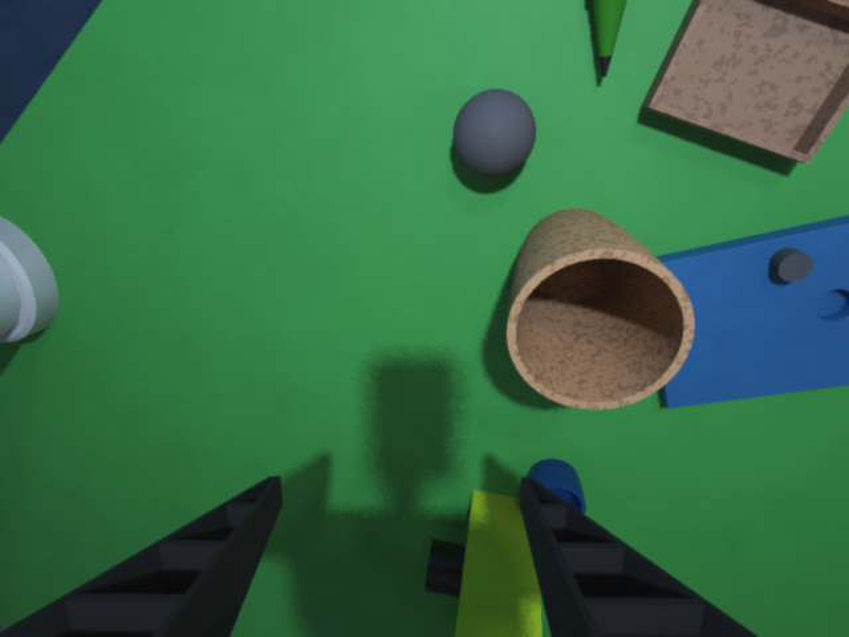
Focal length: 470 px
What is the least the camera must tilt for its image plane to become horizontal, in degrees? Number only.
26
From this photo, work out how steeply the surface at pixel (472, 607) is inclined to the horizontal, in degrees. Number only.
90
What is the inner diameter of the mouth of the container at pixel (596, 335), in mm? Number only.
56
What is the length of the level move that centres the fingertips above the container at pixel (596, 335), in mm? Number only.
77
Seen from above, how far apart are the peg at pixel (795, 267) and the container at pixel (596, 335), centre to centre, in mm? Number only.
95
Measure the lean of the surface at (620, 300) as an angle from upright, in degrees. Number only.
4
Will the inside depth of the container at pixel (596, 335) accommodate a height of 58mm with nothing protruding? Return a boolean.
True
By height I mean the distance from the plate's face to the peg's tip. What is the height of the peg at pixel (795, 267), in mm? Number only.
9
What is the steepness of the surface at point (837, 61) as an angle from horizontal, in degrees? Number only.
0
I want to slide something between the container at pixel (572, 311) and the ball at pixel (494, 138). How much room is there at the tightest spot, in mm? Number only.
28
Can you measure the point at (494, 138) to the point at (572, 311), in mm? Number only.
99
